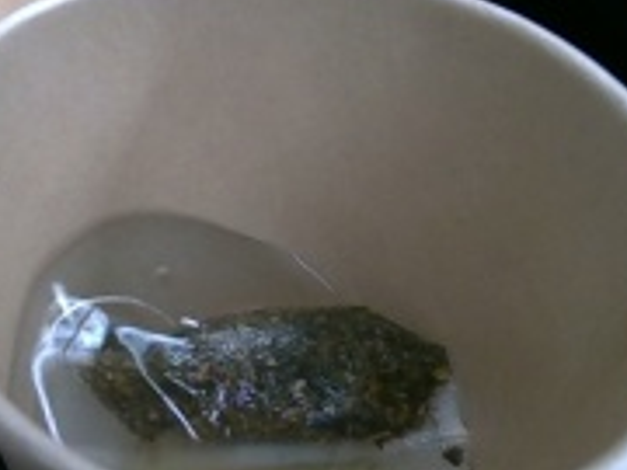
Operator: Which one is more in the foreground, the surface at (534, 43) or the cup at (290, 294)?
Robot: the surface at (534, 43)
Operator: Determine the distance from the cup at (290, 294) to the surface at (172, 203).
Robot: 2.5 cm
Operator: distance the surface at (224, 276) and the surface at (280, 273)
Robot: 0.9 cm
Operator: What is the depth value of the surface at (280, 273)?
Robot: 11.9 cm
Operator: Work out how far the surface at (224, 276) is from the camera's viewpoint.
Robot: 11.5 cm
